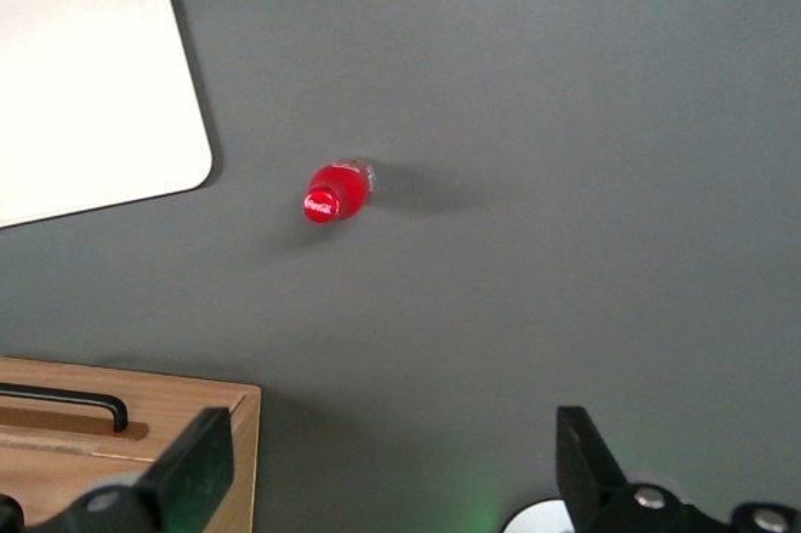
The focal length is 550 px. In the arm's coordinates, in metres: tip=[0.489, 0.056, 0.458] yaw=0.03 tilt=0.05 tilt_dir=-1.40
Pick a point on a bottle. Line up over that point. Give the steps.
Bottle: at (341, 185)
Going straight down, the gripper lands at: (412, 200)
Gap right in the image: about -0.058 m
Gap up in the image: about 0.032 m
Image right, in the arm's axes = (cos(yaw), sin(yaw)) = (cos(0.03), sin(0.03)) = (1.000, 0.030)
Image up, in the arm's axes = (-sin(yaw), cos(yaw)) = (-0.030, 1.000)
Move = gap right * image right + gap up * image up = -0.058 * (1.000, 0.030) + 0.032 * (-0.030, 1.000) = (-0.059, 0.030) m
New position = tip + move = (0.489, 0.056) + (-0.059, 0.030) = (0.430, 0.086) m
Distance to move = sqrt((-0.059)^2 + 0.030^2) = 0.066 m
Already lined up (within 0.02 m)? 0.066 >= 0.02, so no
